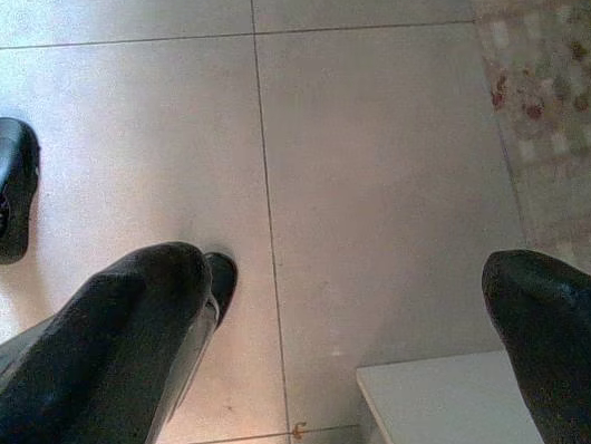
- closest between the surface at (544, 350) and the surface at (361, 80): surface at (544, 350)
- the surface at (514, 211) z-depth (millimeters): 674
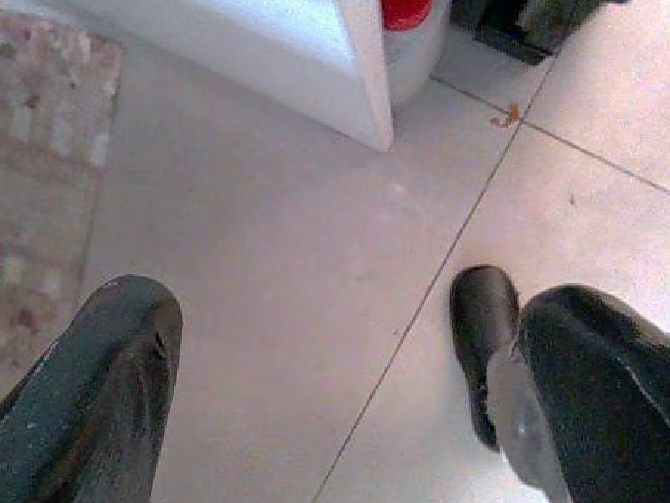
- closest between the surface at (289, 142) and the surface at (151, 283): surface at (151, 283)
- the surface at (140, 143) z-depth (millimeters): 666
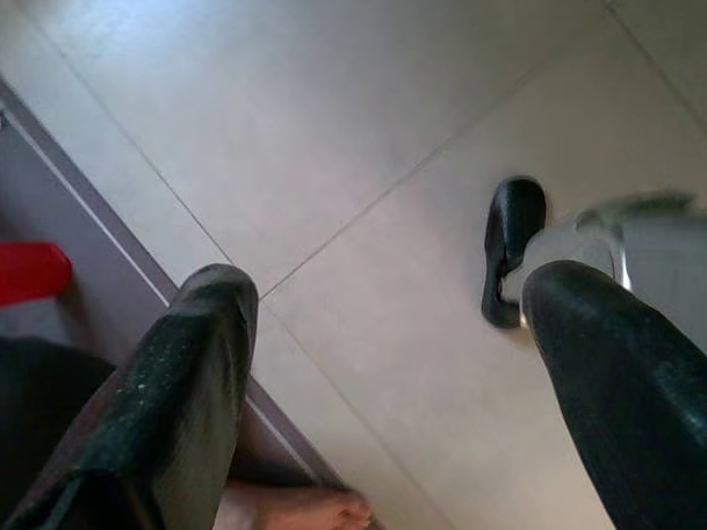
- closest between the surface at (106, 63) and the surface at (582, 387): surface at (582, 387)
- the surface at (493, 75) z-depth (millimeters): 598
